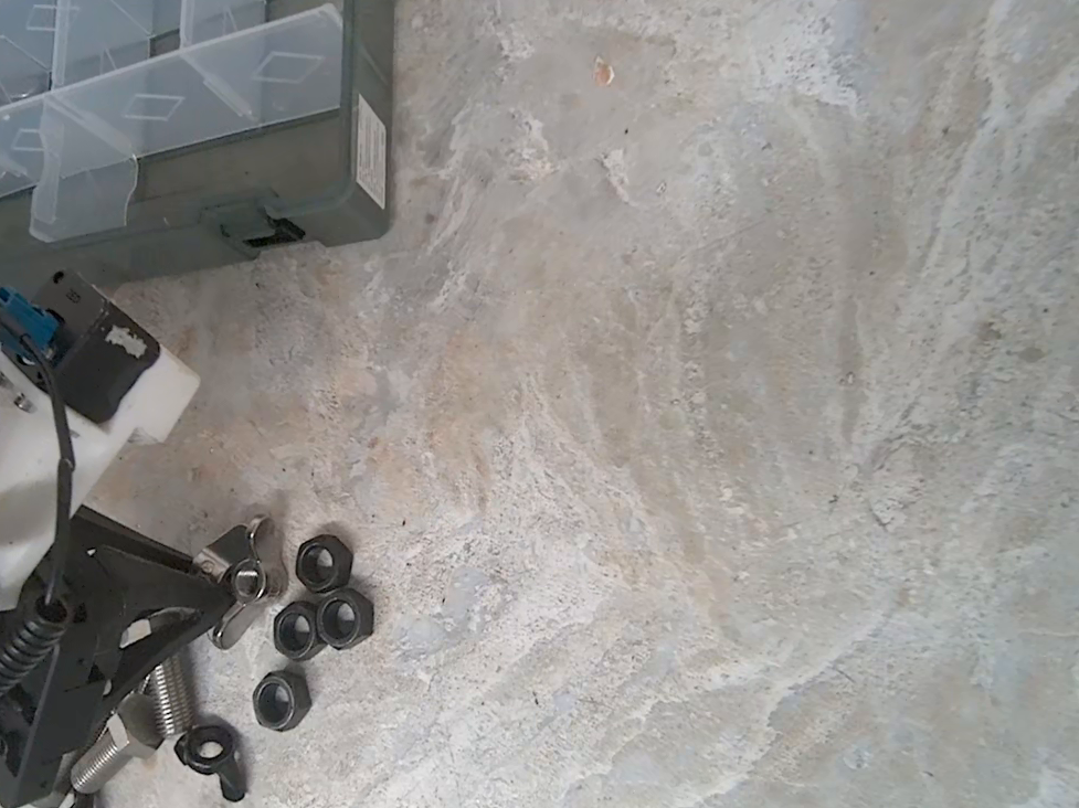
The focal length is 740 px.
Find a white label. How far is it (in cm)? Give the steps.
Pixel: (368, 150)
Endpoints: (370, 105), (370, 195)
Size in the image = 195 - 105 = 90 px
True size: about 3.6 cm
Depth = focal length * true size / size in the image = 740 * 3.6 / 90 = 29.6 cm
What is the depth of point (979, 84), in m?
0.25
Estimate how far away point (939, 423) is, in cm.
24.0
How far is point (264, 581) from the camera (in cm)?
31.8
